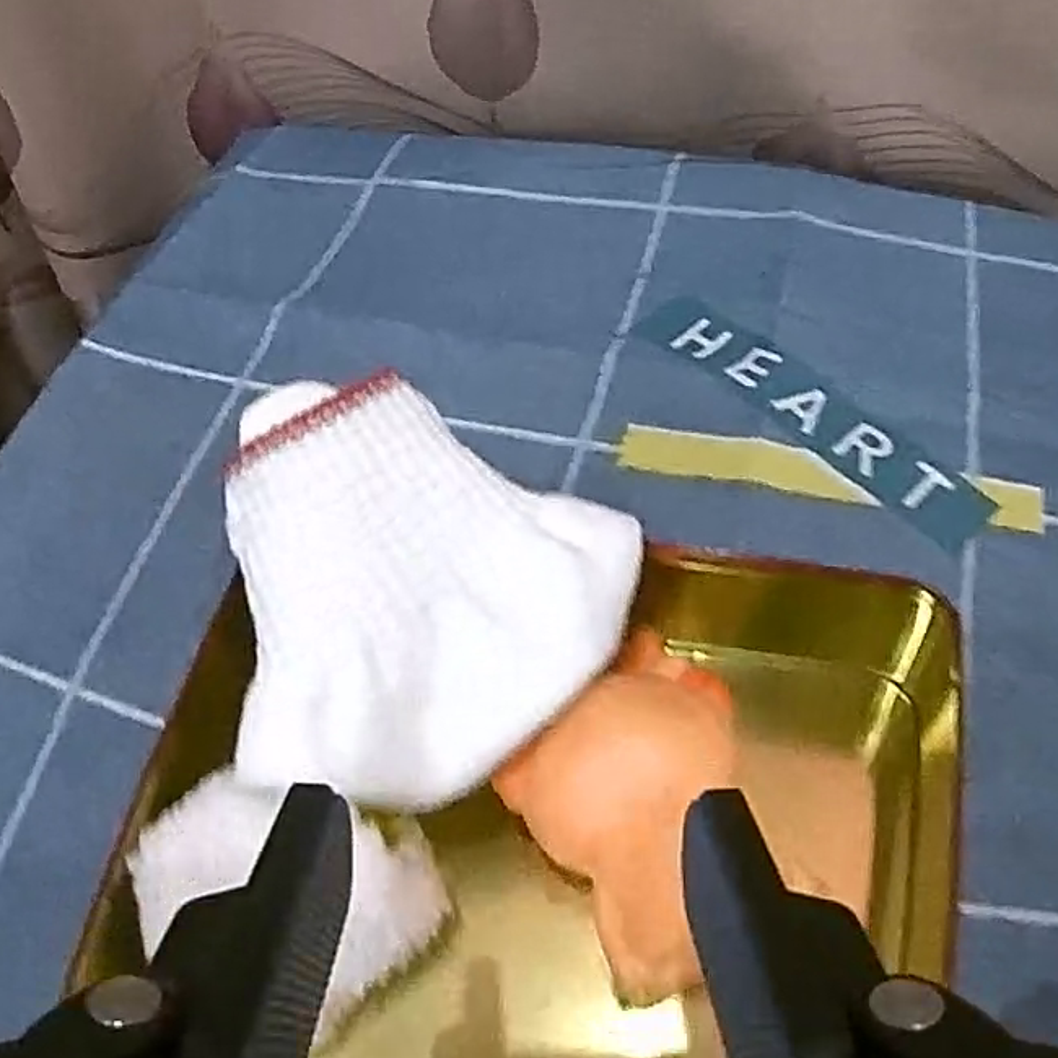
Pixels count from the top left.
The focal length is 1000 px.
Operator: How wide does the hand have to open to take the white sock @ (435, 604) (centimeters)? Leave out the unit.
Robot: 8.3
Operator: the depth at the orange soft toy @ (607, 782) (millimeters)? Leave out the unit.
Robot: 210
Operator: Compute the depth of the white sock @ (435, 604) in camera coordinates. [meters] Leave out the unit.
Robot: 0.210
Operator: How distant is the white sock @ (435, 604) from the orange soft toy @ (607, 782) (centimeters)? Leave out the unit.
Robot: 5.3
